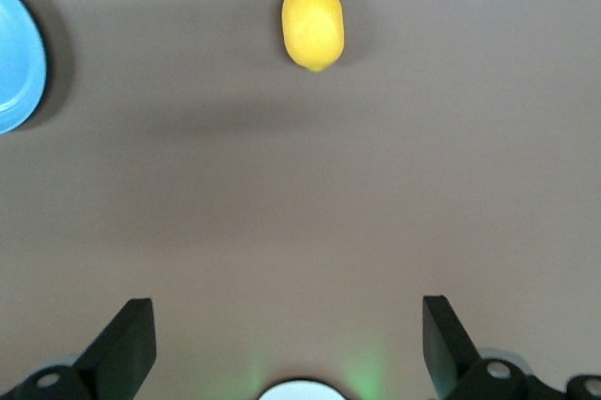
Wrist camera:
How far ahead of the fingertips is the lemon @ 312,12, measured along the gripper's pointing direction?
274 millimetres or so.
